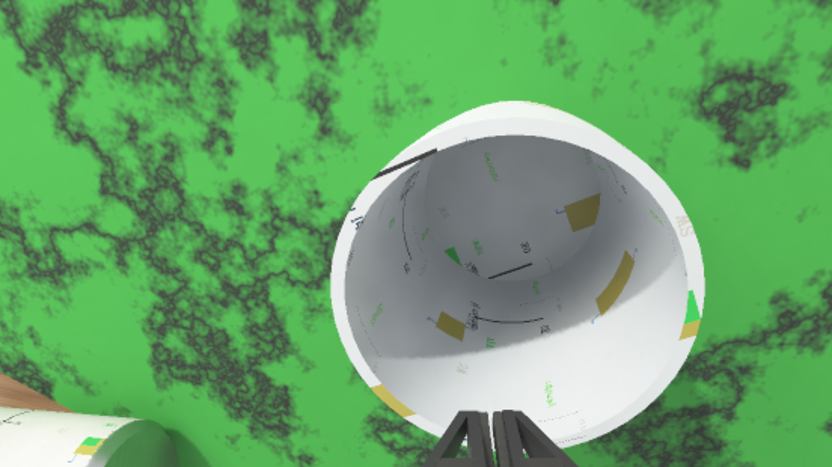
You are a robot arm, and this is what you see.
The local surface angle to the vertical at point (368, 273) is 2°.
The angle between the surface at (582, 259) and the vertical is 6°.
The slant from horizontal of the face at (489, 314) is 86°.
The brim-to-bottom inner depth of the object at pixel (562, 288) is 0.092 m.
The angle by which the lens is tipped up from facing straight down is 21°.
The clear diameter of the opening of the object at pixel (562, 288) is 0.076 m.
